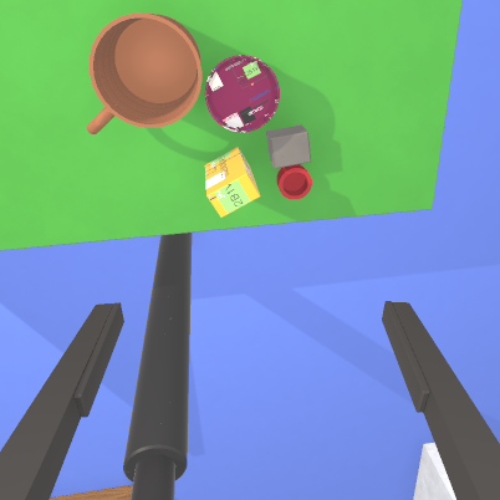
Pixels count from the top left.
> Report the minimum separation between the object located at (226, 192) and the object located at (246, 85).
1.8 cm.
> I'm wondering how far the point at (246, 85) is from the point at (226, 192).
12.0 cm.
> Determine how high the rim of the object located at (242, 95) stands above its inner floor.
0.9 cm.
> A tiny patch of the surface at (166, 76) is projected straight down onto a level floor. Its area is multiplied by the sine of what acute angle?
90 deg.
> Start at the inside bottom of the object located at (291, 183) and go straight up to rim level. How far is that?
1.4 cm.
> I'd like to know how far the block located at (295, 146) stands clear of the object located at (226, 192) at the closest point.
2.3 cm.
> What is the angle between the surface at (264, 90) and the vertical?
90 deg.
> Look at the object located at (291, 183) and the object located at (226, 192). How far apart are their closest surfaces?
3.2 cm.
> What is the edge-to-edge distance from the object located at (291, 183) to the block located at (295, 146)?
0.8 cm.
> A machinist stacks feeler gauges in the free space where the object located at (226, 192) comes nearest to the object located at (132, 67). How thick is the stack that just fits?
7.0 cm.
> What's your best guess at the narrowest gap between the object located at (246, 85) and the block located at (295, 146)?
0.9 cm.
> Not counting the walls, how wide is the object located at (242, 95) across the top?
7.2 cm.
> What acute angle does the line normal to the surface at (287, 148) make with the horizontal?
90 deg.
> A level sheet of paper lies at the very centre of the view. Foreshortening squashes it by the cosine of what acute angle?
30 deg.
